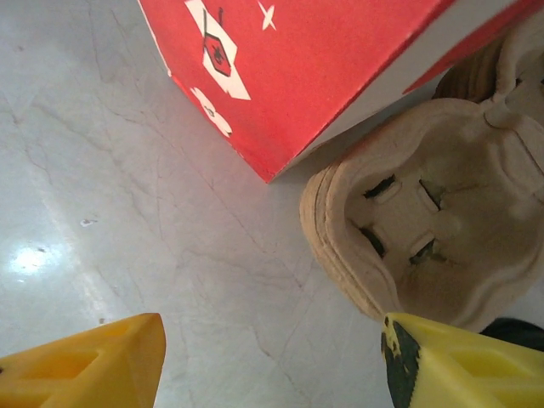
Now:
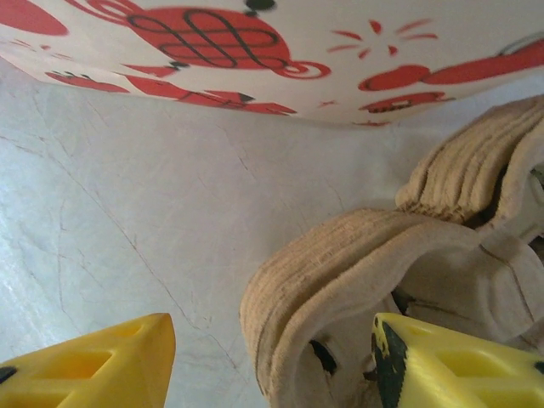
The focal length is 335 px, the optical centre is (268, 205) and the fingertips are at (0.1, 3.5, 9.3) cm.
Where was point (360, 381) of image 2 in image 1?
[407, 266]
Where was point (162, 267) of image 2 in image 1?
[234, 202]
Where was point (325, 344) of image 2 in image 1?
[371, 228]
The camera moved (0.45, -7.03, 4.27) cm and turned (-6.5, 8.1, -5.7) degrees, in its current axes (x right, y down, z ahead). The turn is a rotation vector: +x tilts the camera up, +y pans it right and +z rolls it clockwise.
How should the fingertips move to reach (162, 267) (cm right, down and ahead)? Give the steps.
Same point in image 1: (234, 202)
Lens distortion: small
With the camera's turn undone = (234, 202) rotated by (6.5, -8.1, 5.7) degrees = (187, 157)
Disparity in y = 157 - 267 = -110 px
Pixels from centre = 157 - 205 = -48 px
Depth = (focal length · move down - pixels from centre · move ahead) / disparity = (335 · (-7.03) - (-48) · 4.27) / (-110) = (-2355.05 - (-204.96)) / (-110) = -2150.09 / (-110) = 19.5 cm
Right of the camera = (x - centre x) · depth / focal length = (162 - 268) · 19.5 / 335 = -6.2 cm
Down from the camera = (y - centre y) · depth / focal length = (267 - 205) · 19.5 / 335 = 3.6 cm
From the fingertips = (right, down, depth) - fingertips = (-6.2, 3.6, 19.5) - (0.1, 3.5, 9.3) = (-6.3, 0.1, 10.2) cm
Between the fingers? no
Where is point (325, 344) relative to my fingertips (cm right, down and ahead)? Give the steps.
Same point in image 1: (371, 228)
Lens distortion: small
With the camera's turn undone = (371, 228) rotated by (6.5, -8.1, 5.7) degrees = (320, 197)
Disparity in y = 197 - 344 = -147 px
Pixels from centre = 197 - 205 = -8 px
Depth = (focal length · move down - pixels from centre · move ahead) / disparity = (335 · (-7.03) - (-8) · 4.27) / (-147) = (-2355.05 - (-34.16)) / (-147) = -2320.89 / (-147) = 15.8 cm
Right of the camera = (x - centre x) · depth / focal length = (325 - 268) · 15.8 / 335 = 2.7 cm
Down from the camera = (y - centre y) · depth / focal length = (344 - 205) · 15.8 / 335 = 6.6 cm
From the fingertips = (right, down, depth) - fingertips = (2.7, 6.6, 15.8) - (0.1, 3.5, 9.3) = (2.6, 3.1, 6.5) cm
Between the fingers? no
